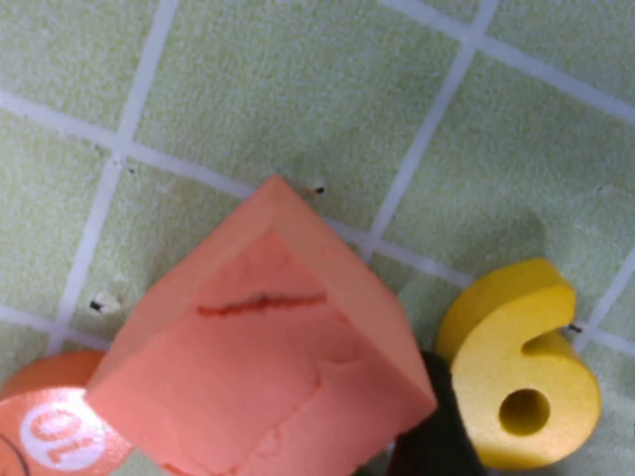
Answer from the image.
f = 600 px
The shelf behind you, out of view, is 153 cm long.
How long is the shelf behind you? The shelf behind me is 153 cm long.
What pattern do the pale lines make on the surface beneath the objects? A grid of squares.
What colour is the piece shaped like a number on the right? It is yellow.
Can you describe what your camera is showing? I see a salmon-pink block, a yellow piece shaped like a digit and part of a round orange piece with a white label, all on a green surface with pale grid lines.
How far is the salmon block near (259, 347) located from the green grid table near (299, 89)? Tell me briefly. Roughly 4.8 cm in a straight line.
